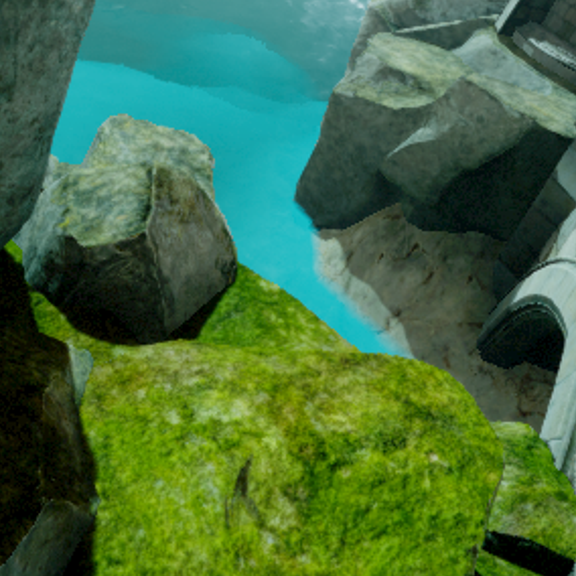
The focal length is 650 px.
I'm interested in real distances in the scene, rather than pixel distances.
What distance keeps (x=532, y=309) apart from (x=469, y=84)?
4451mm

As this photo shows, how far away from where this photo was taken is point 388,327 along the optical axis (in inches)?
542

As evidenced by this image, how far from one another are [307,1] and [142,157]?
63688 millimetres

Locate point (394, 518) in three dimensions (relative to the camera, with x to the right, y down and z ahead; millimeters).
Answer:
(625, 1426, 4538)

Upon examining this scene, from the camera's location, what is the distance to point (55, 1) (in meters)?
4.23

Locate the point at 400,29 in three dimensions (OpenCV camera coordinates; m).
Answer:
(3.03, -7.21, 17.97)

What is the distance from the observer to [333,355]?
537 centimetres

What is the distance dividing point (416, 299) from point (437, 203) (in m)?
1.95

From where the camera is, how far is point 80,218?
18.3 ft

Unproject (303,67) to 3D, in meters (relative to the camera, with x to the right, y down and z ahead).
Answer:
(0.77, -12.66, 36.43)

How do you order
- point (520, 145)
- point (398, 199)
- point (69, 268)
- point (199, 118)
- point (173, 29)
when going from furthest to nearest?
point (173, 29)
point (199, 118)
point (398, 199)
point (520, 145)
point (69, 268)

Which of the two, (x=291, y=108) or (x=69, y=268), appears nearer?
(x=69, y=268)

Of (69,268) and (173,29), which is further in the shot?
(173,29)

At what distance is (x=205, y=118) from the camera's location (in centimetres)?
2294

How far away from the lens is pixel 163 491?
3962mm

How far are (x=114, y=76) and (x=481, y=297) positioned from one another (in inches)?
588

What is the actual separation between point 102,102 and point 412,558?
19.1 m

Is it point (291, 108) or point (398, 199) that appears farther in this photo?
point (291, 108)

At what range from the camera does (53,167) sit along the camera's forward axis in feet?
34.8

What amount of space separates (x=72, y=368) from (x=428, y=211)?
10.6 metres

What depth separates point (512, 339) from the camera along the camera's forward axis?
12.4 metres

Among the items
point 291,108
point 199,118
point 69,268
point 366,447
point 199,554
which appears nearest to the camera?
point 199,554

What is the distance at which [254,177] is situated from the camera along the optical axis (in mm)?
20244
